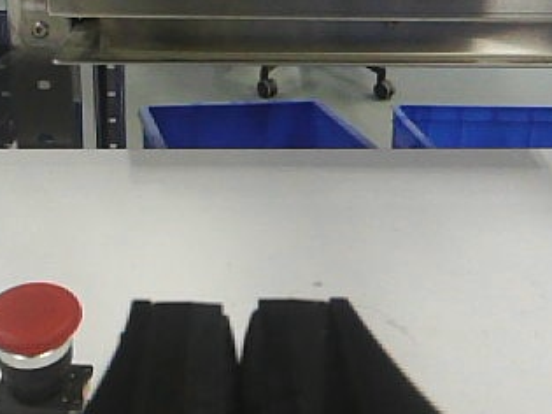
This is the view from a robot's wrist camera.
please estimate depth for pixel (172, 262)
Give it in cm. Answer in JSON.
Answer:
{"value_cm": 48.8}
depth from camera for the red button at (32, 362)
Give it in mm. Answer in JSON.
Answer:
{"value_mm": 333}
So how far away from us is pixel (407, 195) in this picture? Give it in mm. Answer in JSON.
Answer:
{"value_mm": 571}
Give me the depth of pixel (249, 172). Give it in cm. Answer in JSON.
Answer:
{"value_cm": 58.4}
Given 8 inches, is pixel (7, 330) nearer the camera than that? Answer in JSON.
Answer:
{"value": false}
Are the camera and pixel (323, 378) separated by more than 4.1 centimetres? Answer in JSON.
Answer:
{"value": true}
